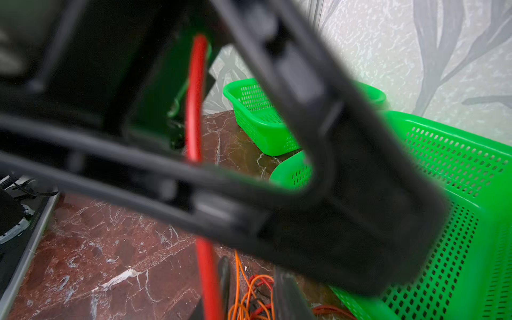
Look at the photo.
- Along the approach axis only, how far from the fingertips to the green basket near x=461, y=288? A rough figure will do.
- 7 cm
- Compute the lateral displacement of the green basket near x=461, y=288 from the center of the fingertips. A rough figure will do.
- 26 cm to the right
